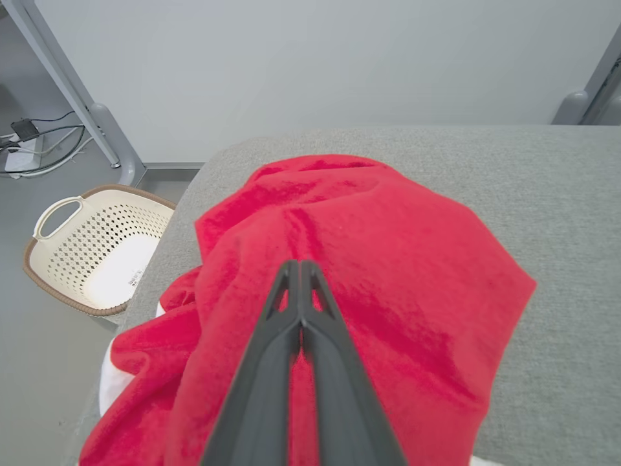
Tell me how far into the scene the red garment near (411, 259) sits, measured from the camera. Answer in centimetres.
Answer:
around 14 centimetres
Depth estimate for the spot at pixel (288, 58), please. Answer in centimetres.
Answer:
around 57 centimetres
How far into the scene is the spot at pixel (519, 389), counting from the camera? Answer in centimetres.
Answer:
around 16 centimetres
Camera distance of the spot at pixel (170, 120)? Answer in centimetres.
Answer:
around 70 centimetres
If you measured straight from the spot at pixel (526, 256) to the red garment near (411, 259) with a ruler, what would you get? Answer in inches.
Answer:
around 5 inches
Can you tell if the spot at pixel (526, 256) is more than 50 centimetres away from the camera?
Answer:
nope
